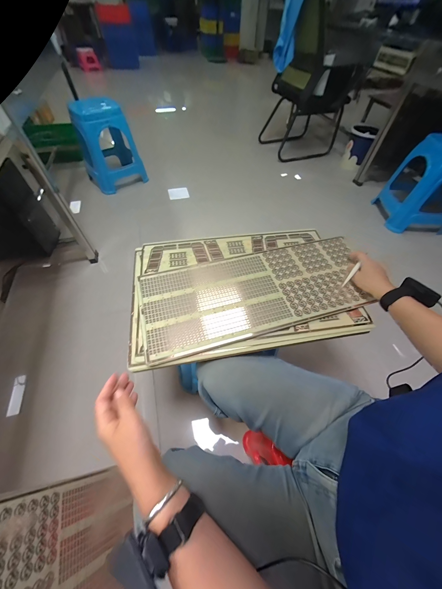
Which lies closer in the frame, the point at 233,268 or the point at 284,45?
the point at 233,268

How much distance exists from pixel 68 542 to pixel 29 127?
2.581 metres

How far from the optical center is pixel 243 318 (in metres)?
0.481

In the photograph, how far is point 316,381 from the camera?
0.464m

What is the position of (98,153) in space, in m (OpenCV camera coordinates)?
(-0.760, -0.878, 1.366)

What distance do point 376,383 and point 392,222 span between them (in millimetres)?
960

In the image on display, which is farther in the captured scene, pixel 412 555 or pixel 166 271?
pixel 166 271

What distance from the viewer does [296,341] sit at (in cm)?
46.2

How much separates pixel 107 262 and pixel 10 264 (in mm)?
484

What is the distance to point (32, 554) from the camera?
0.355 metres

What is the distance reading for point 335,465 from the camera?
1.139ft

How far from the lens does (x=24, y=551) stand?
13.71 inches

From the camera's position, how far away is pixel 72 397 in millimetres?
864

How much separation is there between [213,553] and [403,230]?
1.704m

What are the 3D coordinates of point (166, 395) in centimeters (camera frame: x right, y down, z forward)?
(-19.9, 37.2, 80.9)

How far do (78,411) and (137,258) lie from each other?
66.4 centimetres

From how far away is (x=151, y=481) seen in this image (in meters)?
0.267

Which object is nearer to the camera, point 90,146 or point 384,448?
point 384,448

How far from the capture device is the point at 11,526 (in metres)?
0.347

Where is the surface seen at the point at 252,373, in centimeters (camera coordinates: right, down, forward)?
(6.3, 16.0, 44.6)

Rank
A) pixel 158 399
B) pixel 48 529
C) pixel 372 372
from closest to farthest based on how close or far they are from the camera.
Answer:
pixel 48 529 < pixel 158 399 < pixel 372 372

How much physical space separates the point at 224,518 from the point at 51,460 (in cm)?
72.8

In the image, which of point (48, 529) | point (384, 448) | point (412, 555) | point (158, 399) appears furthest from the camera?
point (158, 399)
